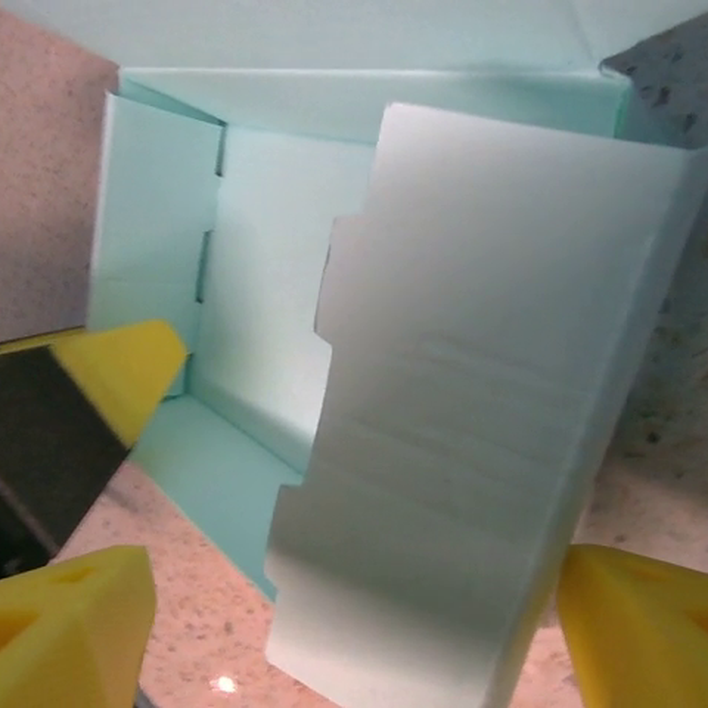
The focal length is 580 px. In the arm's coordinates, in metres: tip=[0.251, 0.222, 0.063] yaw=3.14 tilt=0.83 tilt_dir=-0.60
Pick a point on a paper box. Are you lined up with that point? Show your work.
Paper box: pixel (493, 195)
Where the gripper would land if lowered straight down: (354, 574)
Offset right in the picture ≈ 0.029 m
Offset up in the picture ≈ 0.054 m
Picture right, in the arm's axes = (cos(yaw), sin(yaw)) = (cos(3.14), sin(3.14)) = (-1.000, 0.002)
Picture up, in the arm's axes = (-sin(yaw), cos(yaw)) = (-0.002, -1.000)
Move = offset right × picture right + offset up × picture up = 0.029 × (-1.000, 0.002) + 0.054 × (-0.002, -1.000) = (-0.029, -0.054) m
Goal = tip + move = (0.251, 0.222) + (-0.029, -0.054) = (0.222, 0.168) m
Length of the move = √((-0.029)² + (-0.054)²) = 0.061 m
Lined up (within 0.02 m)? 0.061 ≥ 0.02, so no
